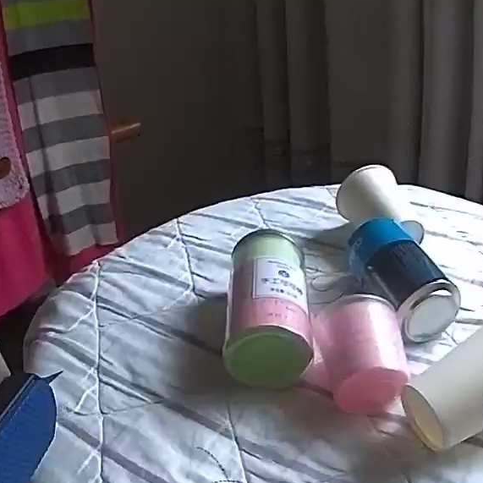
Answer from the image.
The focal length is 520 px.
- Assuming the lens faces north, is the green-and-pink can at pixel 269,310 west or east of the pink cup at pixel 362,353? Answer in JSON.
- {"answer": "west"}
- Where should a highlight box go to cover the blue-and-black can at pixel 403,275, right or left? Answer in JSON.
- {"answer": "right"}
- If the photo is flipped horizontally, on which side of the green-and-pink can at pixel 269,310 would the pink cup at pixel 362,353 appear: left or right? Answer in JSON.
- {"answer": "left"}
